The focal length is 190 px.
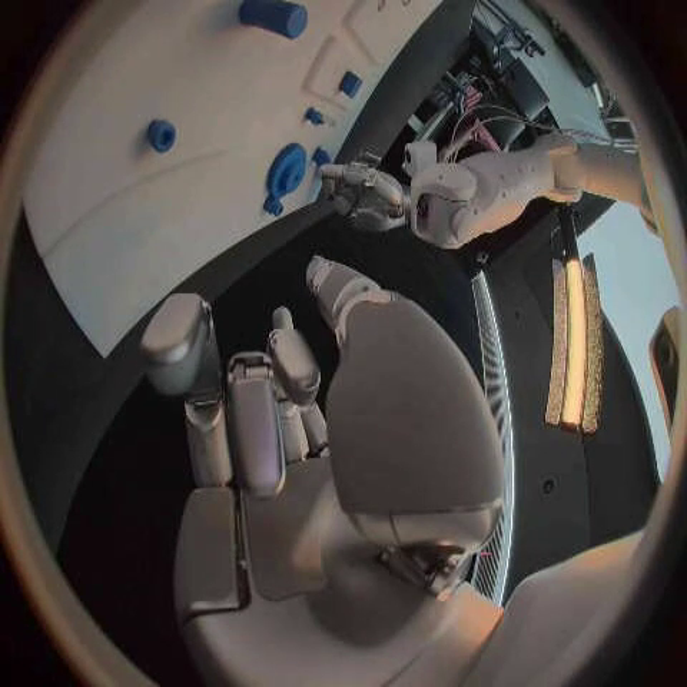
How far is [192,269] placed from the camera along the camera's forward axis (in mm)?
168

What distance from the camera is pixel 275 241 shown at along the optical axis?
1.129 feet

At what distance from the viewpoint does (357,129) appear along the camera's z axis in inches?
10.46

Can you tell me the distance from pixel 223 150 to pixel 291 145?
0.094 metres

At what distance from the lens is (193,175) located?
9.8cm

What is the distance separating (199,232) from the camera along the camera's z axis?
146 mm

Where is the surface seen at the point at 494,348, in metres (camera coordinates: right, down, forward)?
(1.567, 0.041, 1.571)

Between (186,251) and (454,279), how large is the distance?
2.340m

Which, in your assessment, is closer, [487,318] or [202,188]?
[202,188]

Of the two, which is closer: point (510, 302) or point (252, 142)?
point (252, 142)

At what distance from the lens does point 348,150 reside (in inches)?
12.36

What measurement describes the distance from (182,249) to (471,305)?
8.391 feet

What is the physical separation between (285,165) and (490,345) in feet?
7.191

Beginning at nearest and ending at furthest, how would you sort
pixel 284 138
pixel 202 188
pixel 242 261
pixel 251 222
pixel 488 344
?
pixel 202 188 < pixel 284 138 < pixel 251 222 < pixel 242 261 < pixel 488 344

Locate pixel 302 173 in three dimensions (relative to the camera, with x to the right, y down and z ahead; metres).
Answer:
(-0.047, -0.176, 0.211)

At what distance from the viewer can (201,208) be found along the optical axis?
0.419 feet

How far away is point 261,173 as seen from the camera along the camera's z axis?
0.170 meters

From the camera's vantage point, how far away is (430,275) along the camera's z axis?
1.590 meters

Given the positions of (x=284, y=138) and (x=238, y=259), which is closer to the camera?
(x=284, y=138)

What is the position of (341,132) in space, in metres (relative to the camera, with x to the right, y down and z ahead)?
(0.004, -0.269, 0.236)

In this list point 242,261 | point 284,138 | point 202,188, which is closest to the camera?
point 202,188

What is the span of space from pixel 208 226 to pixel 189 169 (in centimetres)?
6.6

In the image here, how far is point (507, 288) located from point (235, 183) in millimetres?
2734
